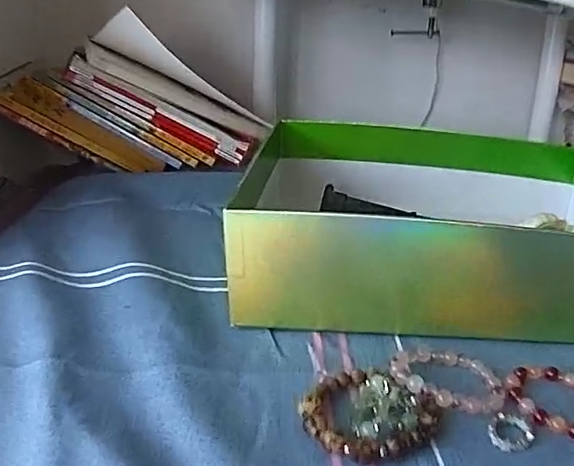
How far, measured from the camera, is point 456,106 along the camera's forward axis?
670mm

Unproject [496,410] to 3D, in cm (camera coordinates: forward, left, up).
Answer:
(23.1, -10.2, -8.5)

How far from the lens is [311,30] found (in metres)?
0.631

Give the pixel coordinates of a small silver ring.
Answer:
(508, 434)

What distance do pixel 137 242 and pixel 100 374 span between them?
0.152 meters

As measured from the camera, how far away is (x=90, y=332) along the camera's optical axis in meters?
0.296

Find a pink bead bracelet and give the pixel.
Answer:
[446, 377]

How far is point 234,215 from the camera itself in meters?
0.267

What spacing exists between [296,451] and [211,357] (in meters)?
0.079

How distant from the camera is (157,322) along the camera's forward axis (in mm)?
301

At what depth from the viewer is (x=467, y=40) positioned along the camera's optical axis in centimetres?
62.7

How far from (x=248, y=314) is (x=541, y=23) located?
1.845 feet

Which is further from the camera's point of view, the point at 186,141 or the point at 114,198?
the point at 186,141

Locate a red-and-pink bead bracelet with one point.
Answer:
[566, 405]

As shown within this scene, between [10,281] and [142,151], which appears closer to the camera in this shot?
[10,281]

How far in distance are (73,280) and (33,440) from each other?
14.9 cm

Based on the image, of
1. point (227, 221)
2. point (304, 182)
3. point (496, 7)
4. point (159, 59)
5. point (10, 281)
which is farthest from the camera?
point (496, 7)

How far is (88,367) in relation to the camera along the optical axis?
267mm

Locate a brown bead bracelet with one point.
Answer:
(370,452)

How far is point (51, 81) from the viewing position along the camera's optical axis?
0.510m

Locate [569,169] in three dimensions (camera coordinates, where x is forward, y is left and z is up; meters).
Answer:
(0.427, -0.251, 0.068)
